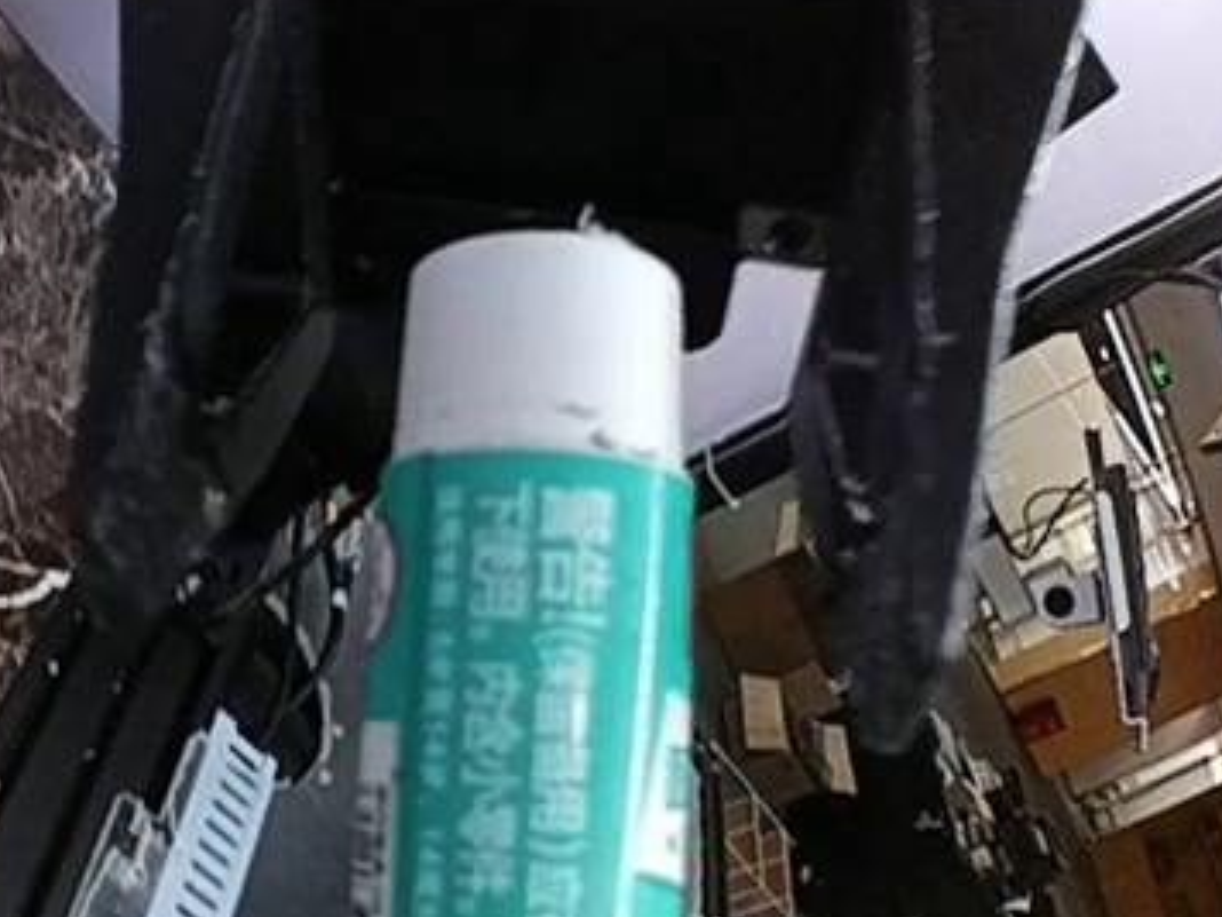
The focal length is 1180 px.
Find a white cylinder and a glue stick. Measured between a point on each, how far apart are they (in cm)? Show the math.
White cylinder: at (544, 345), depth ≈ 8.0 cm
Glue stick: at (526, 561), depth ≈ 7.7 cm
Difference across the image ≈ 1.5 cm
Depth difference = 8.0 − 7.7 = 0.3 cm
Straight-line distance = √(difference across the image² + depth difference²) = √(1.5² + 0.3²) = 1.5 cm
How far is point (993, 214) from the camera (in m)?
0.095
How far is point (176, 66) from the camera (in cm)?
10.2
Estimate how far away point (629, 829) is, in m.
0.074
